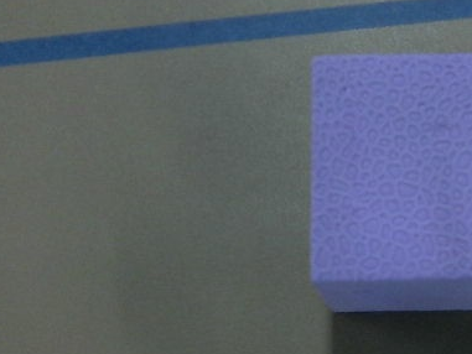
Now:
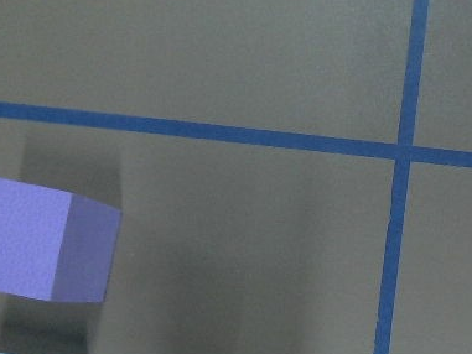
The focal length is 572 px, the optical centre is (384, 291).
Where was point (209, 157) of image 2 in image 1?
out of view
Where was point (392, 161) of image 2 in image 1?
out of view
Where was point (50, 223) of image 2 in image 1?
out of view
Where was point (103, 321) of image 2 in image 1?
out of view
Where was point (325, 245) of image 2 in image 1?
out of view
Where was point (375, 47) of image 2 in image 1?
out of view
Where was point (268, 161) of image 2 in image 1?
out of view
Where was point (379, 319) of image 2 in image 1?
out of view
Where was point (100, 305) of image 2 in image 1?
out of view
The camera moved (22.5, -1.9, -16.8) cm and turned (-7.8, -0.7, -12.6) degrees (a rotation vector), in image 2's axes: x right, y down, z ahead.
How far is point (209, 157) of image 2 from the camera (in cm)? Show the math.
In image 1: out of view, so can't triangulate
Depth ~ 36.7 cm
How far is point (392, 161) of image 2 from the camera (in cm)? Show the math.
In image 1: out of view, so can't triangulate
Depth ~ 36.8 cm
